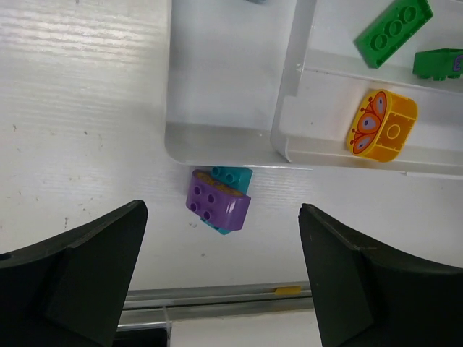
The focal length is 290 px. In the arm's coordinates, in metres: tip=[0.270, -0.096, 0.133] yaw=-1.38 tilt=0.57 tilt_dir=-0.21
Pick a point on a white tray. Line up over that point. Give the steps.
White tray: at (228, 43)
Spot straight below the gripper: (199, 161)
Gap right in the image ≈ 0.032 m
Gap up in the image ≈ 0.087 m
Image right, in the arm's axes = (cos(yaw), sin(yaw)) = (cos(-1.38), sin(-1.38)) = (0.190, -0.982)
Image up, in the arm's axes = (-sin(yaw), cos(yaw)) = (0.982, 0.190)
Move = gap right × image right + gap up × image up = 0.032 × (0.190, -0.982) + 0.087 × (0.982, 0.190) = (0.092, -0.015) m
New position = tip + move = (0.270, -0.096) + (0.092, -0.015) = (0.362, -0.111) m
Distance to move = √(0.092² + (-0.015)²) = 0.093 m
Already lined up (within 0.02 m)? 0.093 ≥ 0.02, so no
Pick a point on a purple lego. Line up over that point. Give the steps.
Purple lego: at (218, 202)
Spot straight below the gripper: (199, 161)
Gap right in the image ≈ 0.014 m
Gap up in the image ≈ -0.037 m
Image right, in the arm's axes = (cos(yaw), sin(yaw)) = (cos(-1.38), sin(-1.38)) = (0.190, -0.982)
Image up, in the arm's axes = (-sin(yaw), cos(yaw)) = (0.982, 0.190)
Move = gap right × image right + gap up × image up = 0.014 × (0.190, -0.982) + (-0.037) × (0.982, 0.190) = (-0.034, -0.021) m
New position = tip + move = (0.270, -0.096) + (-0.034, -0.021) = (0.236, -0.117) m
Distance to move = √((-0.034)² + (-0.021)²) = 0.040 m
Already lined up (within 0.02 m)? 0.040 ≥ 0.02, so no
